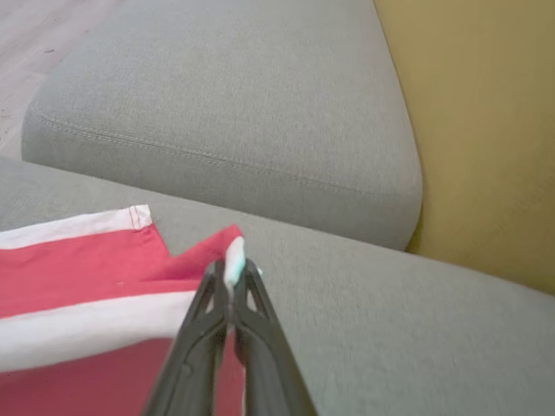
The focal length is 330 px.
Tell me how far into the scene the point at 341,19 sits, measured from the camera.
Maybe 0.735 m.
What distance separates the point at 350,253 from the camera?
Roughly 0.299 m from the viewpoint.
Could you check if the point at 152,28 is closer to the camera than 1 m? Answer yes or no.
yes
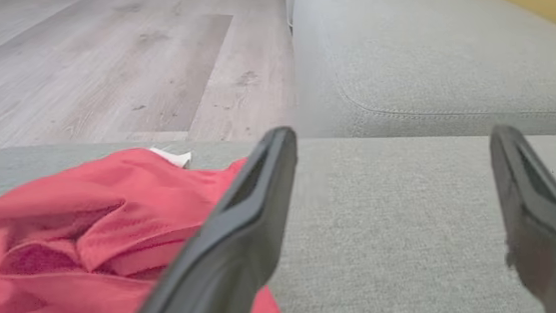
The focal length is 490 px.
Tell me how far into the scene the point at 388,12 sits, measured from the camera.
Maybe 0.903 m.
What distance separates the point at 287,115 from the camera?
Roughly 1.356 m from the viewpoint.
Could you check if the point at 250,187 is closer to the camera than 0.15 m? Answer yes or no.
yes
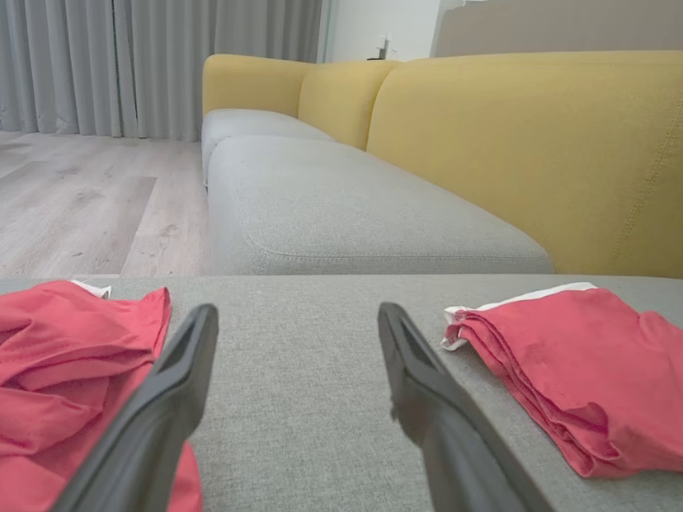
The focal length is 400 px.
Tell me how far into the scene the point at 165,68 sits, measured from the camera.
Maybe 3.118 m.
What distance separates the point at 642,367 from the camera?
Roughly 0.257 m from the viewpoint.
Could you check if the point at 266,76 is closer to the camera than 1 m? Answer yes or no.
no
